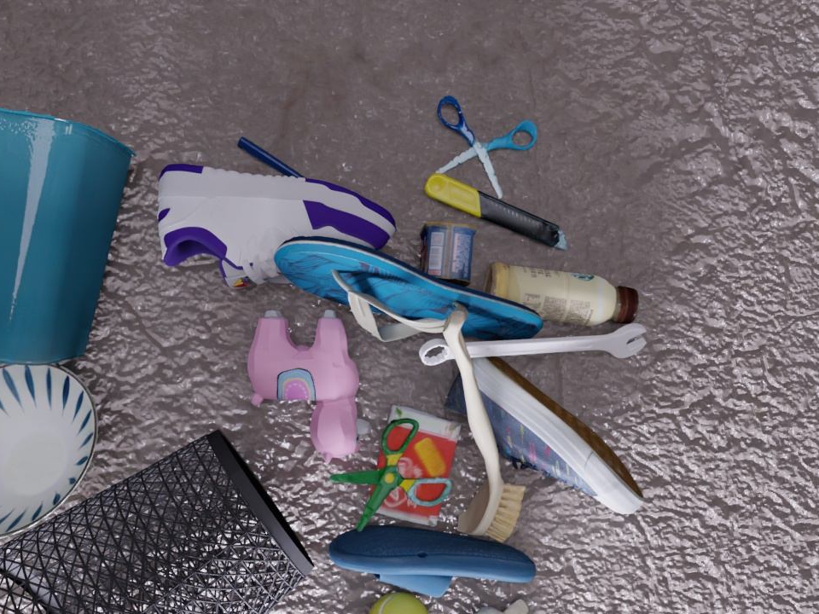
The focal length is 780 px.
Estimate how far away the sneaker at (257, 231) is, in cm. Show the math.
Edges: (158, 202), (395, 231)
Real size across the view ≈ 24.1 cm
Apparent size = √((395 - 158)² + (231 - 202)²) = 239 px
Depth = focal length × real size / apparent size = 780 × 24.1 / 239 = 78.7 cm
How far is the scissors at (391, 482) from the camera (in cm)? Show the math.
Edges: (329, 479), (450, 479)
Real size across the view ≈ 12.3 cm
Apparent size = 450 - 329 = 121 px
Depth = focal length × real size / apparent size = 780 × 12.3 / 121 = 79.3 cm
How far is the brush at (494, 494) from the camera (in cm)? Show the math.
Edges: (461, 304), (478, 536)
Real size across the view ≈ 23.0 cm
Apparent size = √((478 - 461)² + (536 - 304)²) = 233 px
Depth = focal length × real size / apparent size = 780 × 23.0 / 233 = 77.0 cm
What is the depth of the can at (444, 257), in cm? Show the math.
Edges: (450, 222), (450, 282)
Real size across the view ≈ 6.2 cm
Apparent size = 282 - 222 = 60 px
Depth = focal length × real size / apparent size = 780 × 6.2 / 60 = 80.6 cm
